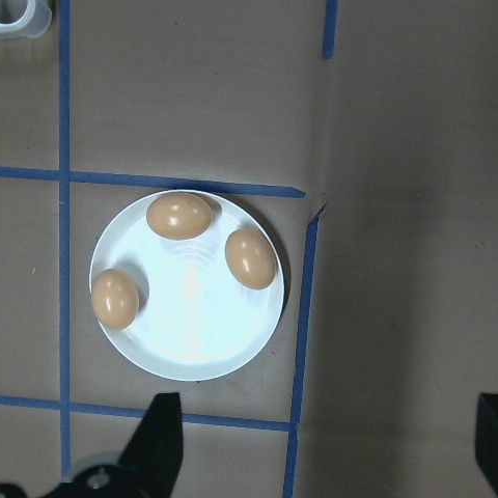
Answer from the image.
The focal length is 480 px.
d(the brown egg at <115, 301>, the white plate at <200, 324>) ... 8.3 centimeters
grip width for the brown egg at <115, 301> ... 4.1 centimeters
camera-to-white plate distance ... 46.8 centimeters
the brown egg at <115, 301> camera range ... 43.7 centimeters
